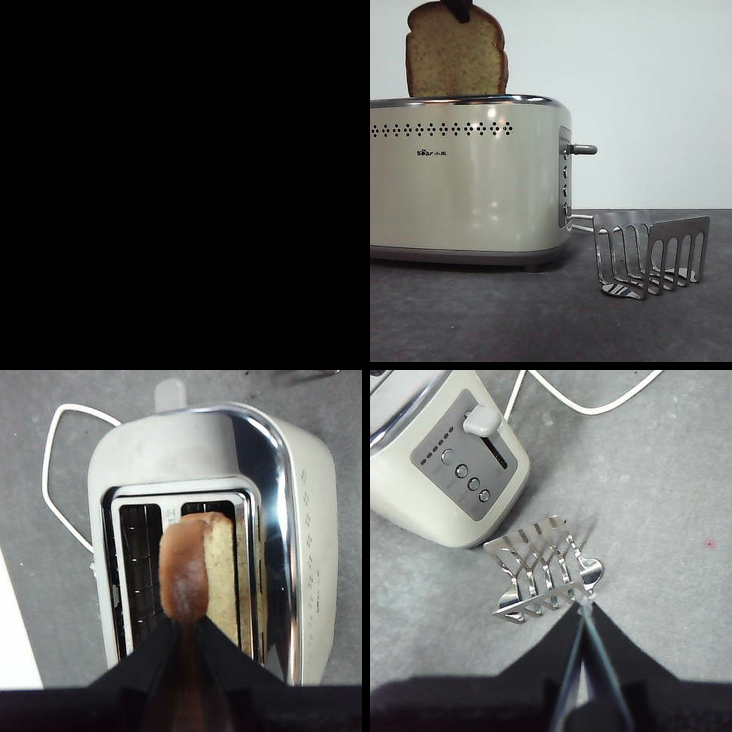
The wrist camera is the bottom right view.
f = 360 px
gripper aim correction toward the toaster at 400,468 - left: 15.3 cm, up: 1.9 cm
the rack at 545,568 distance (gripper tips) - 26.1 cm
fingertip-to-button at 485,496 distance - 27.6 cm
